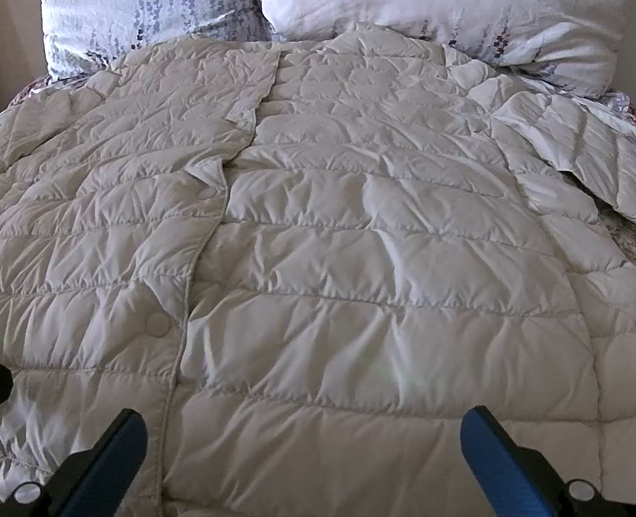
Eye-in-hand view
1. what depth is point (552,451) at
11.5 centimetres.
